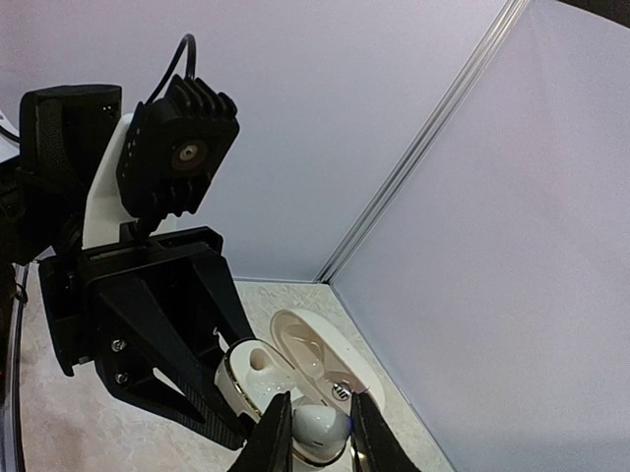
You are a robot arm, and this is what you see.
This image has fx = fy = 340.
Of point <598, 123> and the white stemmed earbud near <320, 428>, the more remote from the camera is point <598, 123>.
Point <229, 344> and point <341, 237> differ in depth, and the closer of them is point <229, 344>.
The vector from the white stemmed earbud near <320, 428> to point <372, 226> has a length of 77.4 cm.
